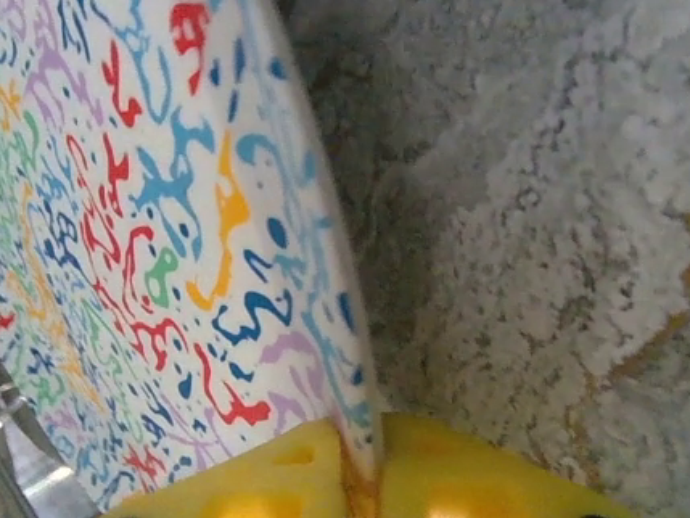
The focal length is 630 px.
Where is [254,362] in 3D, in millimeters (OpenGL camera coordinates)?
(-16, -18, -114)

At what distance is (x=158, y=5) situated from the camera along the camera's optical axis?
86 millimetres

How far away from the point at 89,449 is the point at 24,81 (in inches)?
5.42

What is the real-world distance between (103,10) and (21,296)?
13.5 cm

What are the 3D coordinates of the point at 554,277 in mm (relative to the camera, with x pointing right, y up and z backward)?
(22, -2, -65)

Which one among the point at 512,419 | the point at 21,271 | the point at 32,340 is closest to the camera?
the point at 512,419

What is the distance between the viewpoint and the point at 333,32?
2.84 inches

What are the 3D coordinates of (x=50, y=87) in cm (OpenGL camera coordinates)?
(-5.9, 3.4, -12.4)

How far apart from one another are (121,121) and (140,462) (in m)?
0.117

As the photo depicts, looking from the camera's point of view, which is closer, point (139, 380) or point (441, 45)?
point (441, 45)

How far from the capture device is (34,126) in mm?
138

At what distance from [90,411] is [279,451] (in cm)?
14.3

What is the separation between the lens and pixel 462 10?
5.9cm

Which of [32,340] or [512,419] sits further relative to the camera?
[32,340]

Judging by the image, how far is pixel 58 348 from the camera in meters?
0.200

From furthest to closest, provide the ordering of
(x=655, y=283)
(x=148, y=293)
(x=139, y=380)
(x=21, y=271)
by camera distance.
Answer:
(x=21, y=271), (x=139, y=380), (x=148, y=293), (x=655, y=283)

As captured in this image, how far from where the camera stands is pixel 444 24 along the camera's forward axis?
0.200 ft

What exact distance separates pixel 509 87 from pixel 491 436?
4.6 cm

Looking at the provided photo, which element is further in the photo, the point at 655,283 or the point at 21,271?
the point at 21,271

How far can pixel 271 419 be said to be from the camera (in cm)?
11.8

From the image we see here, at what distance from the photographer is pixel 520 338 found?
0.072 meters

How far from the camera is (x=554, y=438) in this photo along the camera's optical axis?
0.245 feet
